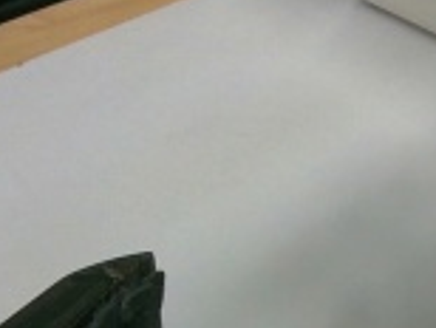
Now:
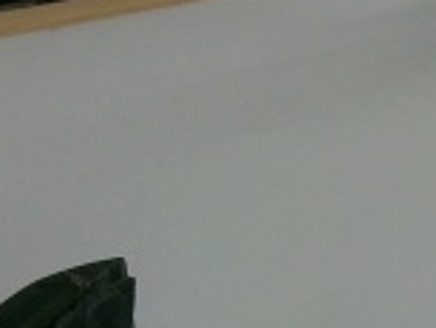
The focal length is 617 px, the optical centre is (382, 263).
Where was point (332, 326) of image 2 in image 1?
out of view
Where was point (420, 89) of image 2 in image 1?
hidden
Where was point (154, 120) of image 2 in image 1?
out of view
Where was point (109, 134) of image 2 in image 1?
out of view
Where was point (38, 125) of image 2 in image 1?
out of view
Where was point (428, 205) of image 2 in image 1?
out of view
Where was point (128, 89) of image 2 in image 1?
out of view
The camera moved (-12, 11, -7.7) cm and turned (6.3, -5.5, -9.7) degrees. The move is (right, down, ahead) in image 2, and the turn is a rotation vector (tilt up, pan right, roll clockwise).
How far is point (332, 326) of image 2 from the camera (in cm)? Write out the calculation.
Match in image 1: out of view, so can't triangulate
Depth ≈ 20.1 cm
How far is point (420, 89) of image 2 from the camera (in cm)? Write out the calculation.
Match in image 1: hidden, so can't triangulate
Depth ≈ 32.2 cm
